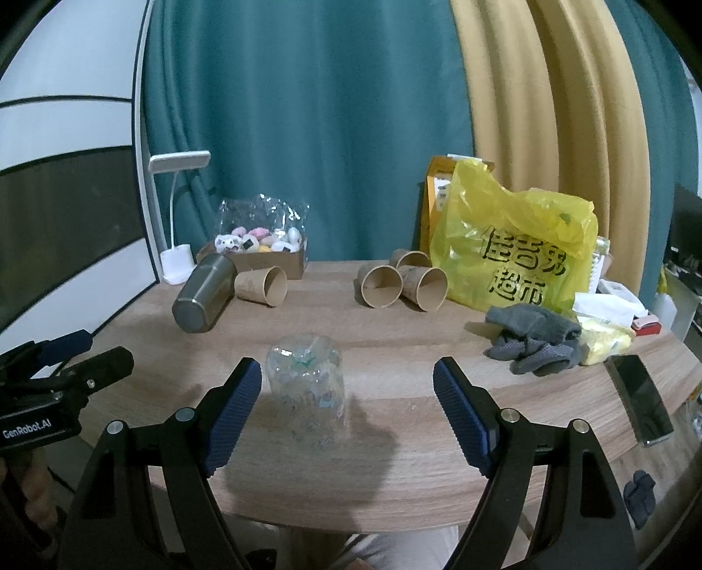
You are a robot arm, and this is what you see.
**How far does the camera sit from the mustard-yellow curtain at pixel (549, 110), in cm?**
43.1 centimeters.

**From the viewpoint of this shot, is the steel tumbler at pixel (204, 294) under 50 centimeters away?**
Yes.

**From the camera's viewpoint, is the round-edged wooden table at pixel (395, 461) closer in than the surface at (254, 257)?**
Yes.

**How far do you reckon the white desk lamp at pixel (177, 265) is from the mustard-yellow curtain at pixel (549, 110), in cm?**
104.4 centimeters.

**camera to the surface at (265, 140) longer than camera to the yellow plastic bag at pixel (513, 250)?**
Yes.

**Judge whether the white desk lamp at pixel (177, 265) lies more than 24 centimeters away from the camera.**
Yes.

